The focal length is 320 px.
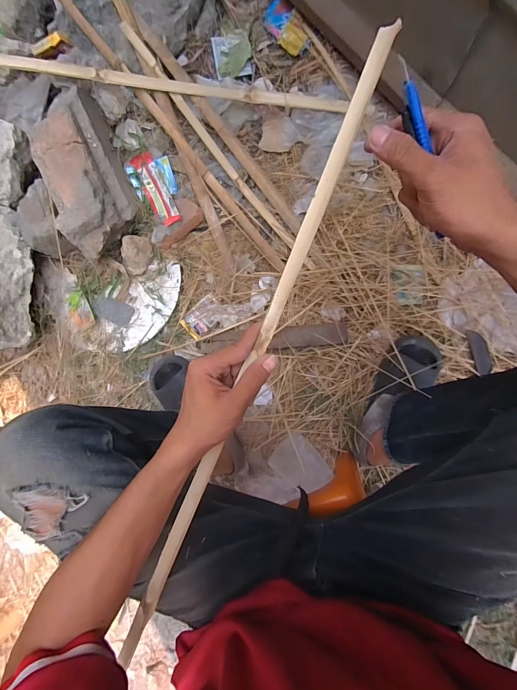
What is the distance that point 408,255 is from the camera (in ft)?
2.448

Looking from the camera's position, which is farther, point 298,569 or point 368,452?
point 368,452

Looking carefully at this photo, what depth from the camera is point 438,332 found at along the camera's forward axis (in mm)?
730

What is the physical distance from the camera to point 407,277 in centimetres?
75.5

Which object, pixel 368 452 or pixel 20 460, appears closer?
pixel 20 460

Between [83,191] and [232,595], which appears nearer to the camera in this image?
[232,595]

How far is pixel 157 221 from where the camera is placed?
0.776m

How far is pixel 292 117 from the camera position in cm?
78.4

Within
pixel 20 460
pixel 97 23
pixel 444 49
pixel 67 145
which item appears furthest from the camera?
pixel 97 23

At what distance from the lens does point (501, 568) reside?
35.3 centimetres

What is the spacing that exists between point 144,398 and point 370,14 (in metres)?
0.992

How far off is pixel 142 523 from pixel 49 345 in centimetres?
69.8

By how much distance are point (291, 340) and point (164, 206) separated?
45.7 centimetres

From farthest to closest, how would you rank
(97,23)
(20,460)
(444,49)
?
(97,23) > (444,49) > (20,460)

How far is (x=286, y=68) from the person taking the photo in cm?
79.6

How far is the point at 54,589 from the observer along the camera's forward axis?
310 millimetres

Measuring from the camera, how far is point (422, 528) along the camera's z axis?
1.317ft

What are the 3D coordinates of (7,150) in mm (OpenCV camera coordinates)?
(-560, -433, 702)

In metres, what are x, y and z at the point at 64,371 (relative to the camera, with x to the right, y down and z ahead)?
(-0.517, 0.071, 0.839)

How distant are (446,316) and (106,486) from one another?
2.501 feet

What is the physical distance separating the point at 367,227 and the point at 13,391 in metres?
1.011

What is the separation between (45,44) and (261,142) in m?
0.563

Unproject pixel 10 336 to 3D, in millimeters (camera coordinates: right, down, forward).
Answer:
(-568, -20, 724)
